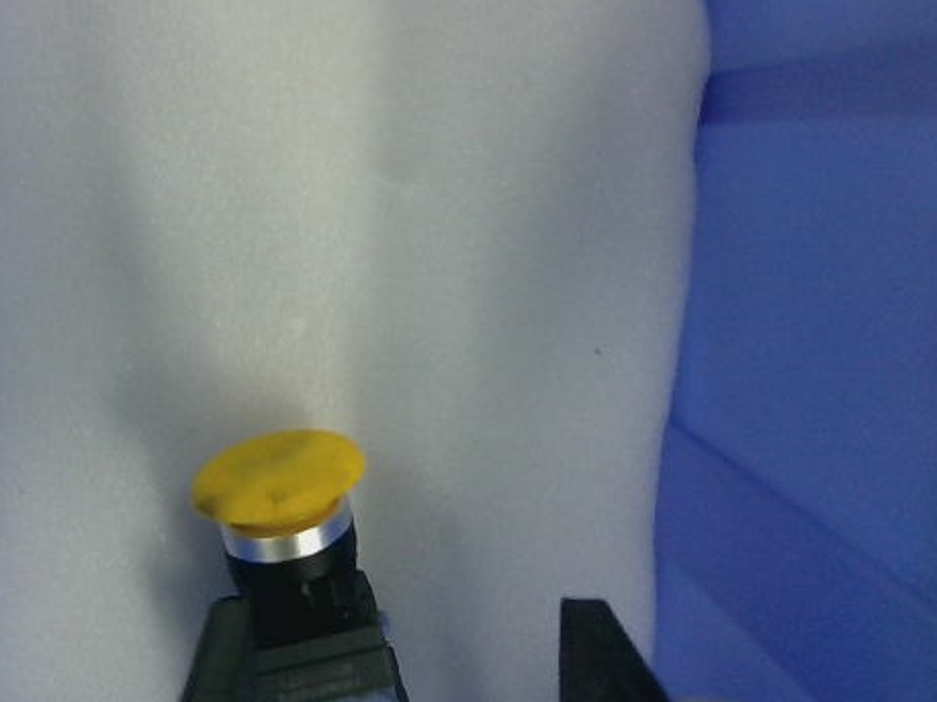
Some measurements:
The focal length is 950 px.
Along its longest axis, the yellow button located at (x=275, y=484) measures 39 mm.
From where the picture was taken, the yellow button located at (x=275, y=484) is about 204 mm away.
